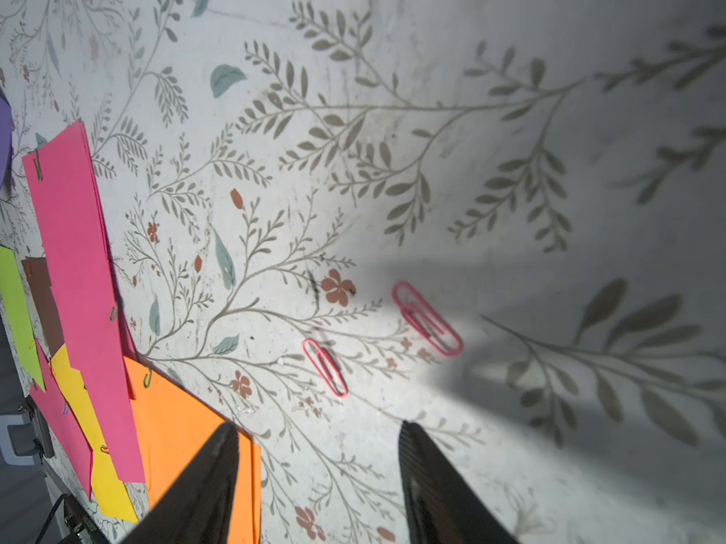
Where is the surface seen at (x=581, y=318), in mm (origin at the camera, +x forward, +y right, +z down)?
(87, 55, 11)

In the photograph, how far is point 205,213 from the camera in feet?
0.49

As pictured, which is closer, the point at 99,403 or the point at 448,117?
the point at 448,117

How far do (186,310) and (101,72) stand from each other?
148 millimetres

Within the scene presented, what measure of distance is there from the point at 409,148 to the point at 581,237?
0.05 metres

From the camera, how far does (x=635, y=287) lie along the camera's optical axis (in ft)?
0.27

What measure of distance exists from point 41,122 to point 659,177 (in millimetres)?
388

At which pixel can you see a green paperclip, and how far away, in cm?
(147, 378), 21.7 cm

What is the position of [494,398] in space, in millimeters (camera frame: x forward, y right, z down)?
(102, 40, 37)

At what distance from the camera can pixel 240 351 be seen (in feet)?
0.52

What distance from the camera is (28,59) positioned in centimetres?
21.4

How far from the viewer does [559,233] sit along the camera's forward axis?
85 mm

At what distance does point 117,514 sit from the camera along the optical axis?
1.122 feet

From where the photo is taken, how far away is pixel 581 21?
0.245 feet

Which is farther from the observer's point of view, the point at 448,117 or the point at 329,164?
the point at 329,164

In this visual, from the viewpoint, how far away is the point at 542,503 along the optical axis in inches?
4.03

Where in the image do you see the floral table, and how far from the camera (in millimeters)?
[513,212], 89 millimeters

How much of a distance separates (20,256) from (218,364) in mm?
409

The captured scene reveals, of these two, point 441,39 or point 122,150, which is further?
point 122,150
